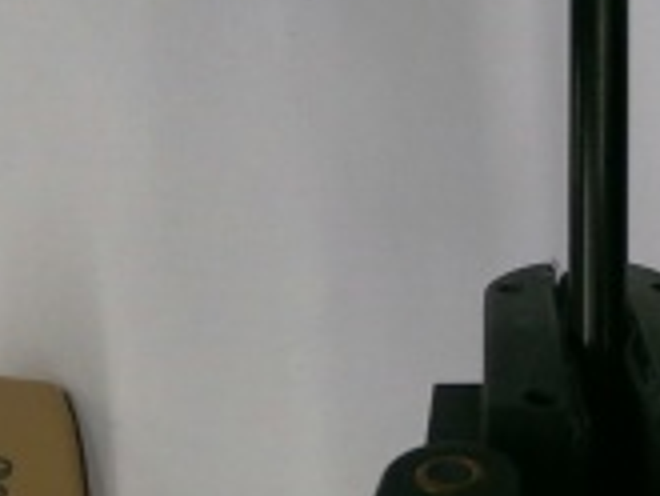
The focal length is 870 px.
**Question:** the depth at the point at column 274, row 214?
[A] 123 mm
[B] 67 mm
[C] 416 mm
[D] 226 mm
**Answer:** [D] 226 mm

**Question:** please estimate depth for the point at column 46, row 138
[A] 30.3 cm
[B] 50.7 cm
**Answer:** [A] 30.3 cm

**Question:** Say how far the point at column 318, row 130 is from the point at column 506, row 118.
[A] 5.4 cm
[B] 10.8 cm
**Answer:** [A] 5.4 cm

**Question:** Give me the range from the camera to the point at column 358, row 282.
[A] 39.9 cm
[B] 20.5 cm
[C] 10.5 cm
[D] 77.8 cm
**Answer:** [B] 20.5 cm

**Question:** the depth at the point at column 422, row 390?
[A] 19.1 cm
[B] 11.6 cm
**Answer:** [A] 19.1 cm

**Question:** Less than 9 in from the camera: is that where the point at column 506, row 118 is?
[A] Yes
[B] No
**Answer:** [A] Yes

